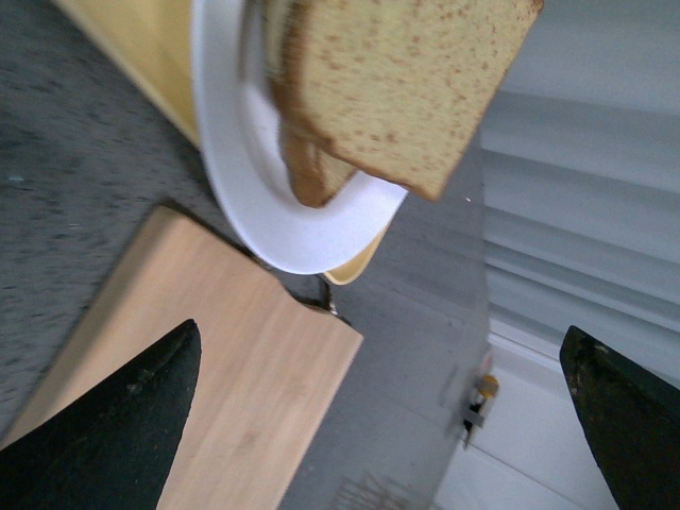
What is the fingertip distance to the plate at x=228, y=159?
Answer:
8.4 cm
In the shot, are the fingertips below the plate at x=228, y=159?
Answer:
yes
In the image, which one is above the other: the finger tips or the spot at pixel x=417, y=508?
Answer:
the finger tips
